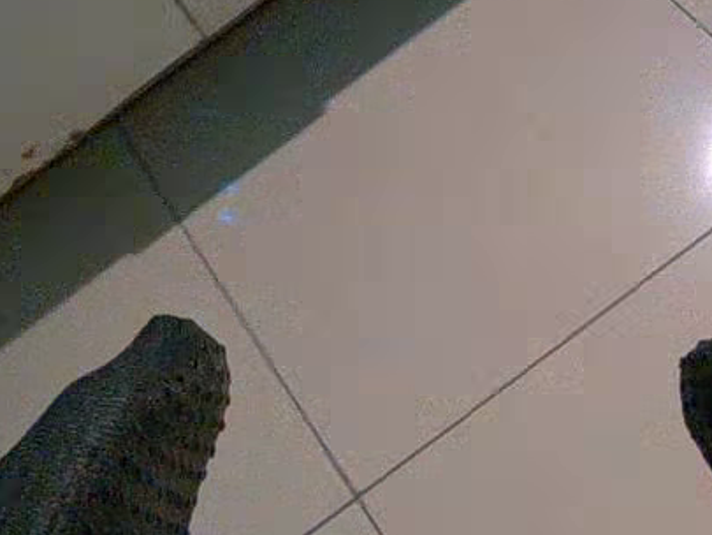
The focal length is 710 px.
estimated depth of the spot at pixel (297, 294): 0.728 m.
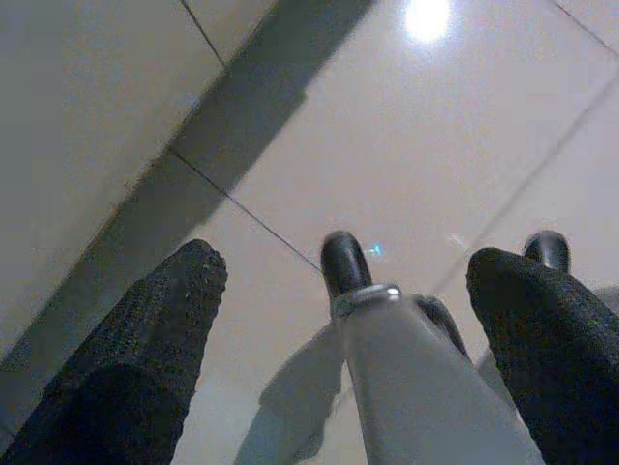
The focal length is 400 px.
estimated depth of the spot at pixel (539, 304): 0.076 m.
